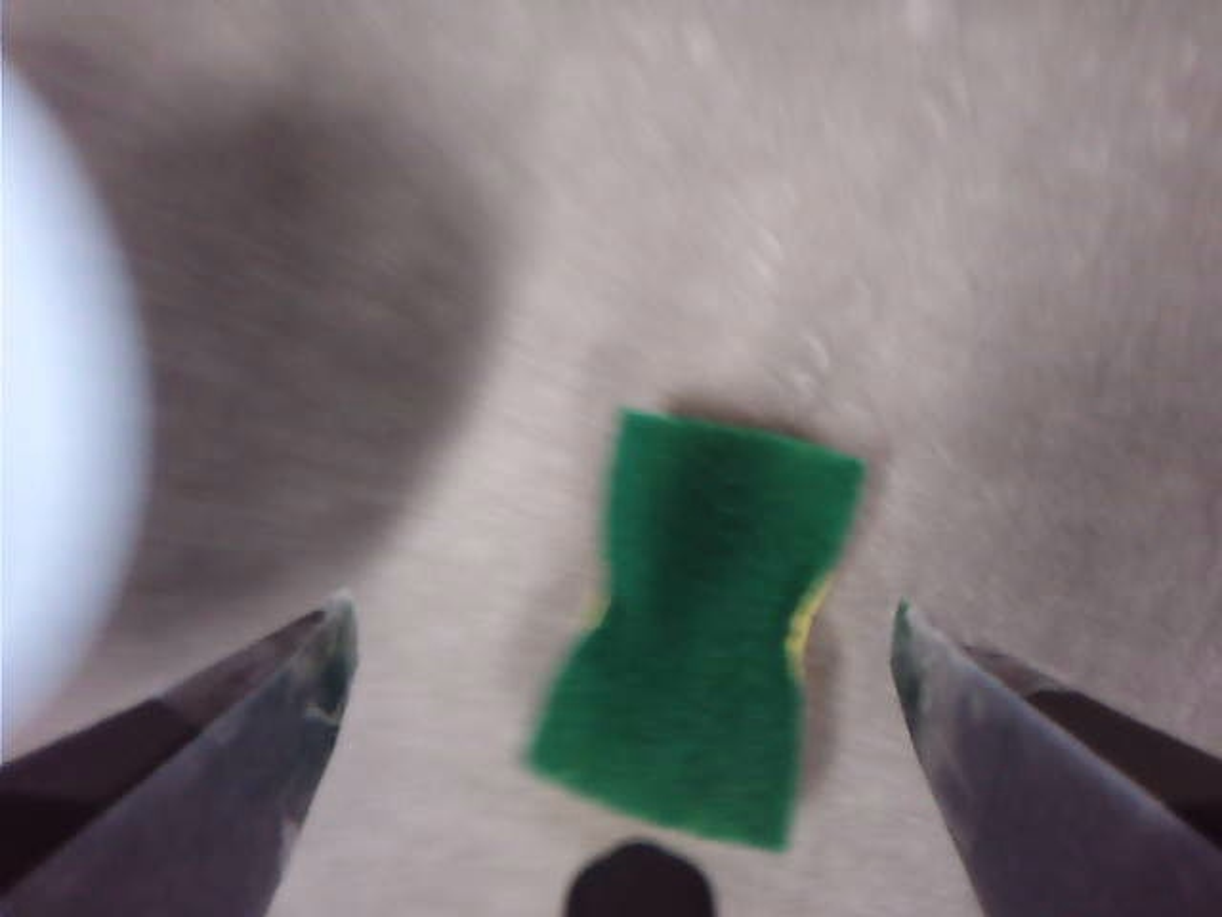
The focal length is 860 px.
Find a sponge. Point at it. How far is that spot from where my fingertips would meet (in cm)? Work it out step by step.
Where the fingertips would meet: at (625, 622), depth ≈ 13.4 cm
Sponge: at (673, 715), depth ≈ 20.9 cm
Forward = object depth − fingertip depth = 20.9 − 13.4 = 7.5 cm
Right of the fingertips ≈ 1.1 cm
Down from the fingertips ≈ 3.7 cm
Total distance = √(forward² + right² + down²) = √(7.5² + 1.1² + 3.7²) = 8.4 cm
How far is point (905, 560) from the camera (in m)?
0.243
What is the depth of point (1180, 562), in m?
0.234
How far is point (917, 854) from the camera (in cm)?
22.4
